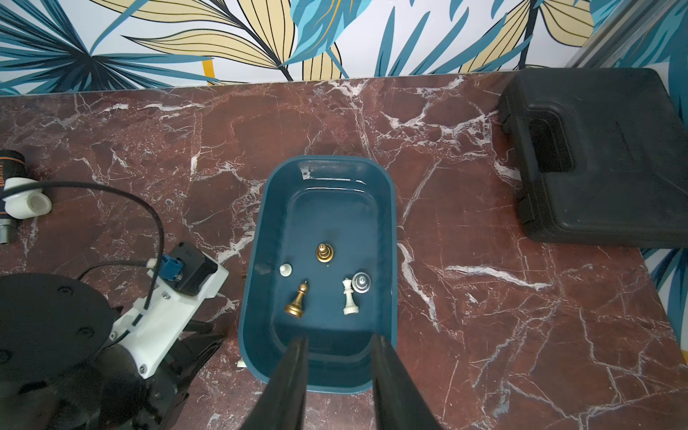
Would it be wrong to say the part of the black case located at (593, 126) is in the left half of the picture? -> yes
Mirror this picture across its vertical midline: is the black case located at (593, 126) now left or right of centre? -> left
